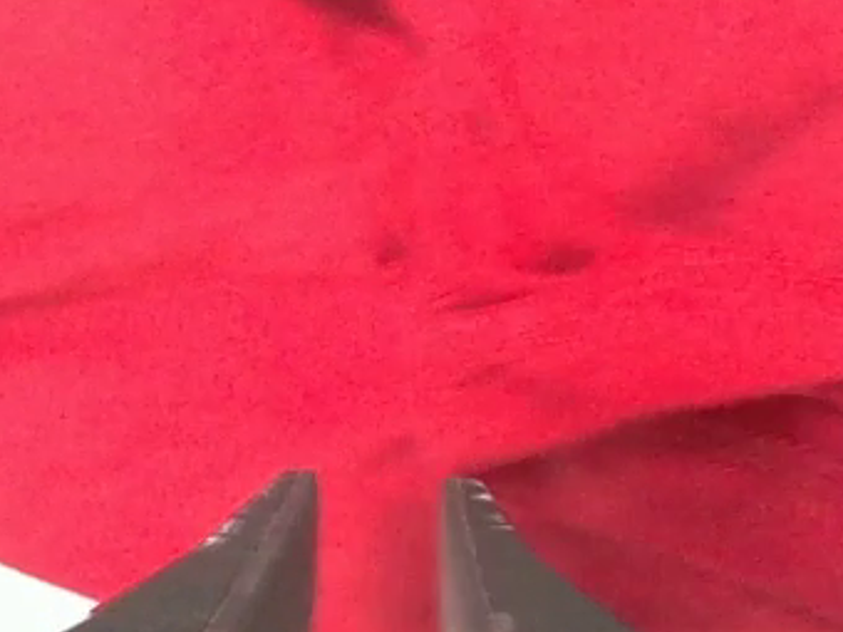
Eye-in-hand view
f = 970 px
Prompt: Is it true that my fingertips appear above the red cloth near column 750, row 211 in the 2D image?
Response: No.

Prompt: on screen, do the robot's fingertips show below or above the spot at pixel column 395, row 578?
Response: In the picture, the robot's fingertips are above the spot at pixel column 395, row 578.

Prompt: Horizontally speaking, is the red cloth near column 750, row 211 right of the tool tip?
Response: Yes.

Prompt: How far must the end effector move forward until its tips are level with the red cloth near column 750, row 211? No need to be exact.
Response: About 0.04 metres along the axis.

